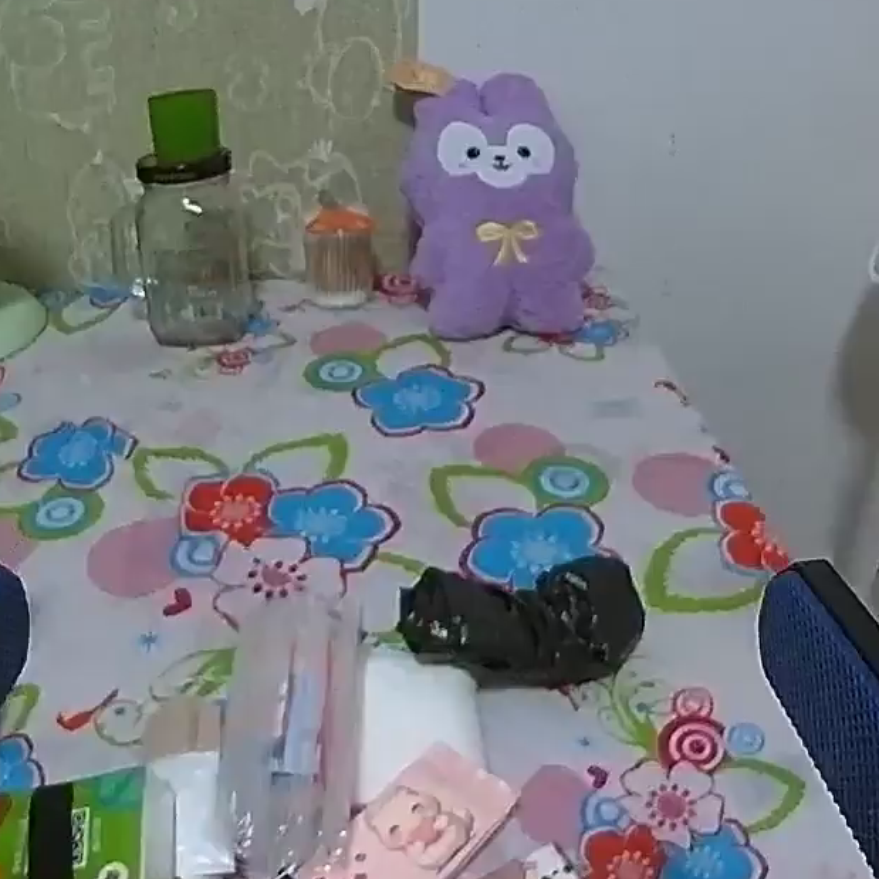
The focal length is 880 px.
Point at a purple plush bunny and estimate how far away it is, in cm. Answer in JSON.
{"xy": [500, 256], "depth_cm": 63.4}
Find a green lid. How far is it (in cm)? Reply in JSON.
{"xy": [185, 121], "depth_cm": 60.3}
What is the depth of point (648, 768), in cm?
28.9
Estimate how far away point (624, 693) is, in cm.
32.6
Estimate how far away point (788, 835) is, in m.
0.250
